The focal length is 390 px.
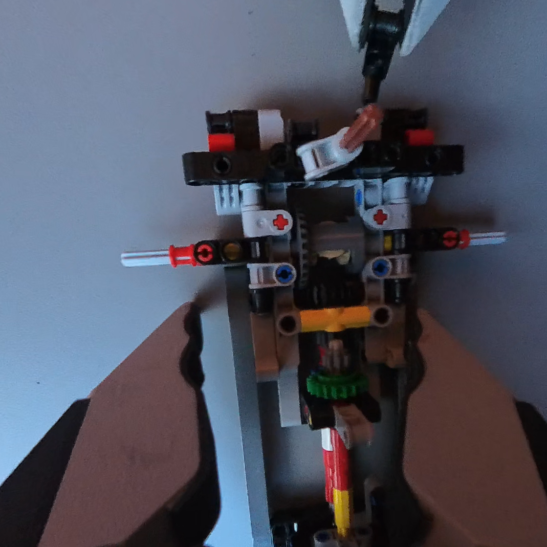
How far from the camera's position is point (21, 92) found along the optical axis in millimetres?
153

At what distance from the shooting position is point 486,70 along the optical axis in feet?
0.508

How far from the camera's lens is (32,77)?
0.153 meters

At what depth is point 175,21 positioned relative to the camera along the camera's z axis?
0.504ft

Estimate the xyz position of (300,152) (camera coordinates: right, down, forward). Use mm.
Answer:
(9, -32, 120)

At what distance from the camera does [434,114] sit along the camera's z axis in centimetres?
15.5

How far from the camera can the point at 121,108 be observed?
154mm

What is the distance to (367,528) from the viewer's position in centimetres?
13.5

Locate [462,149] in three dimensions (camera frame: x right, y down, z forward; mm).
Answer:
(60, -37, 129)

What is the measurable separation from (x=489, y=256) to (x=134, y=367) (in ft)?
0.455

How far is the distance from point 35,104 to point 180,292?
0.253 feet

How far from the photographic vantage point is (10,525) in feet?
0.201

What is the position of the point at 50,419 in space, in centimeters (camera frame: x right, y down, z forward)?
(-8.7, 6.0, 15.6)

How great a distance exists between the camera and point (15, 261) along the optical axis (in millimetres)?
154
